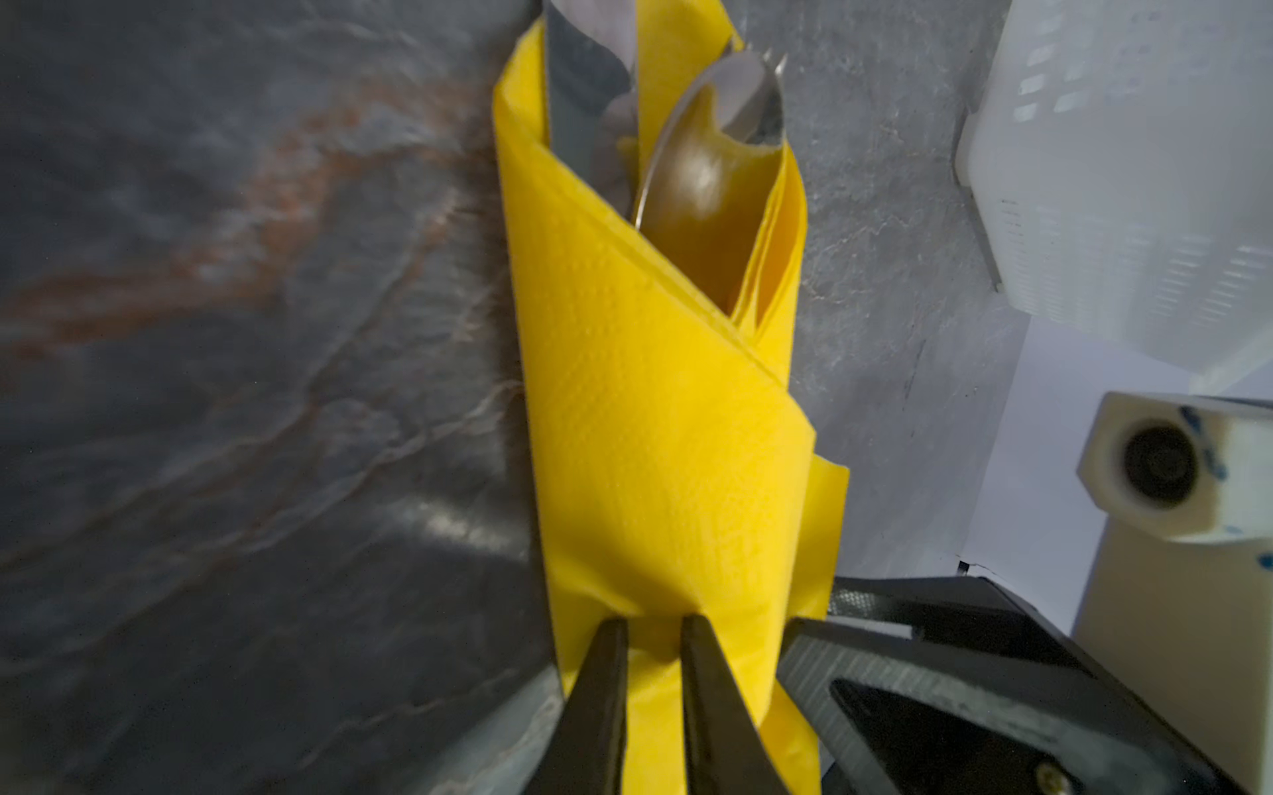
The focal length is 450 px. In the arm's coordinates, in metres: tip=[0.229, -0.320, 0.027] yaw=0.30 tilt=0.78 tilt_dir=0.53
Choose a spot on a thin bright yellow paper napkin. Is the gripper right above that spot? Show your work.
Thin bright yellow paper napkin: pixel (687, 492)
Going straight down, the gripper lands at: (640, 649)
Gap right in the picture ≈ 0.002 m
Gap up in the picture ≈ 0.037 m
Picture right, in the arm's axes = (cos(yaw), sin(yaw)) = (cos(0.30), sin(0.30)) = (0.955, 0.296)
Picture up, in the arm's axes = (-sin(yaw), cos(yaw)) = (-0.296, 0.955)
Move = gap right × picture right + gap up × picture up = 0.002 × (0.955, 0.296) + 0.037 × (-0.296, 0.955) = (-0.009, 0.036) m
Goal = tip + move = (0.229, -0.320) + (-0.009, 0.036) = (0.220, -0.284) m
Length of the move = √((-0.009)² + 0.036²) = 0.037 m
Lined up (within 0.02 m)? 0.037 ≥ 0.02, so no
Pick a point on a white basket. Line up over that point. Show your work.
White basket: pixel (1116, 156)
Going straight down, the gripper lands at: (640, 649)
Gap right in the picture ≈ 0.179 m
Gap up in the picture ≈ 0.103 m
Picture right, in the arm's axes = (cos(yaw), sin(yaw)) = (cos(0.30), sin(0.30)) = (0.955, 0.296)
Picture up, in the arm's axes = (-sin(yaw), cos(yaw)) = (-0.296, 0.955)
Move = gap right × picture right + gap up × picture up = 0.179 × (0.955, 0.296) + 0.103 × (-0.296, 0.955) = (0.140, 0.151) m
Goal = tip + move = (0.229, -0.320) + (0.140, 0.151) = (0.369, -0.169) m
Length of the move = √(0.140² + 0.151²) = 0.206 m
Already lined up (within 0.02 m)? 0.206 ≥ 0.02, so no
